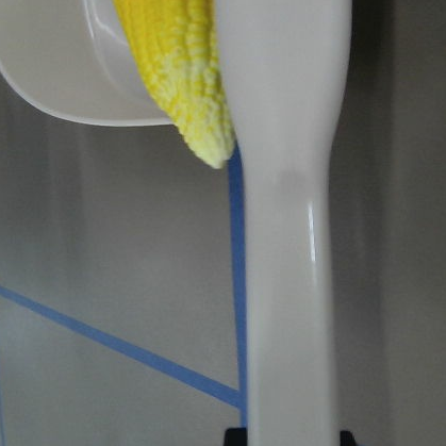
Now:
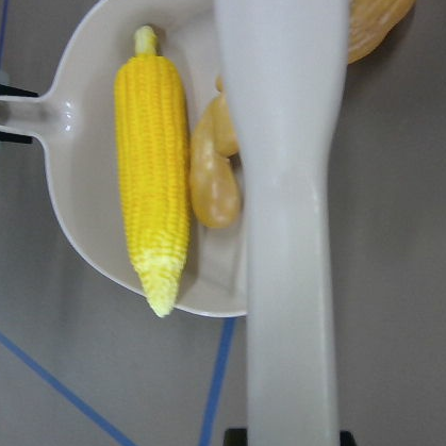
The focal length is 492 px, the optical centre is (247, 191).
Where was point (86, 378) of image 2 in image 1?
[98, 300]
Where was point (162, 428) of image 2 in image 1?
[185, 321]
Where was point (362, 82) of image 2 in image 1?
out of view
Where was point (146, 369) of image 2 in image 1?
[153, 253]
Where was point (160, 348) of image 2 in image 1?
[162, 216]
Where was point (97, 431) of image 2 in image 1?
[120, 362]
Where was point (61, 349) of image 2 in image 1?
[69, 280]
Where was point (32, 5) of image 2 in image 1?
out of view
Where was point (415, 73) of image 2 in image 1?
out of view
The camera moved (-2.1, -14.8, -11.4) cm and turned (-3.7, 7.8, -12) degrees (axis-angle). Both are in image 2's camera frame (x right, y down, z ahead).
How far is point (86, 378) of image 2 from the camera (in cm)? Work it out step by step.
Same point in image 1: (98, 300)
Lens distortion: small
With the camera's turn undone = (98, 300) rotated by (3.7, -7.8, 12) degrees = (6, 230)
Shift in y = 230 − 378 = -148 px
Pixels from centre = 230 − 191 = 39 px
Depth = (focal length × move down − pixels from centre × move ahead) / shift = (492 × (-14.8) − 39 × (-11.4)) / (-148) = (-7281.6 − (-444.6)) / (-148) = -6837 / (-148) = 46.2 cm
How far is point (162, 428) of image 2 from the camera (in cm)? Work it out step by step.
Same point in image 1: (185, 321)
Lens distortion: small
With the camera's turn undone = (185, 321) rotated by (3.7, -7.8, 12) degrees = (94, 268)
Shift in y = 268 − 428 = -160 px
Pixels from centre = 268 − 191 = 77 px
Depth = (focal length × move down − pixels from centre × move ahead) / shift = (492 × (-14.8) − 77 × (-11.4)) / (-160) = (-7281.6 − (-877.8)) / (-160) = -6403.8 / (-160) = 40.0 cm
